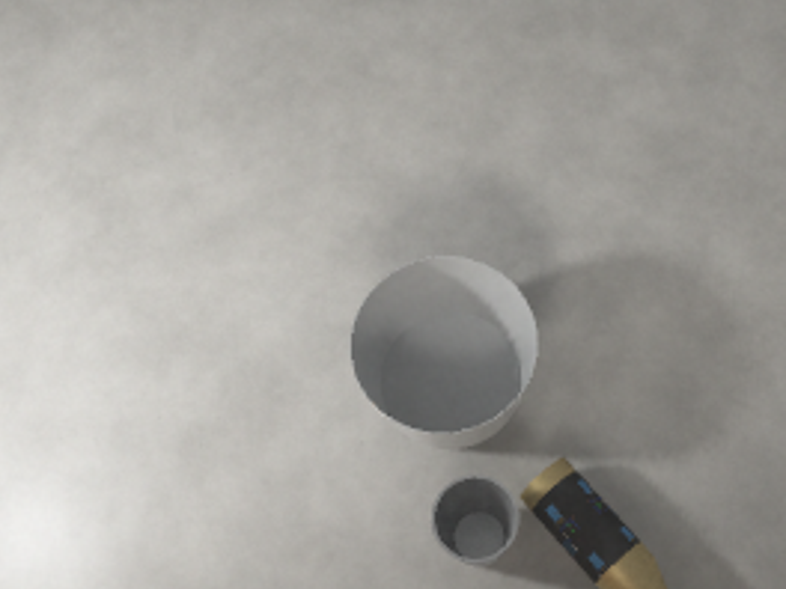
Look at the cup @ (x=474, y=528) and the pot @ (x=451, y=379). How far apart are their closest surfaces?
~3 centimetres
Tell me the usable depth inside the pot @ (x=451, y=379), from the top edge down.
~10 centimetres
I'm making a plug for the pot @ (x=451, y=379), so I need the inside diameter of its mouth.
~15 centimetres
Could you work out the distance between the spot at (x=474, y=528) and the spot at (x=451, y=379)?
~13 centimetres
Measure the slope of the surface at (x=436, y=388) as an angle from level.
~0 deg
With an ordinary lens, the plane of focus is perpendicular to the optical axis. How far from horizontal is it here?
~23 deg
